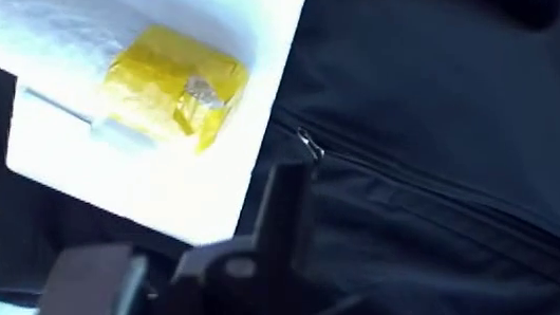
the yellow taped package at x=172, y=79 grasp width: 0.079 m.
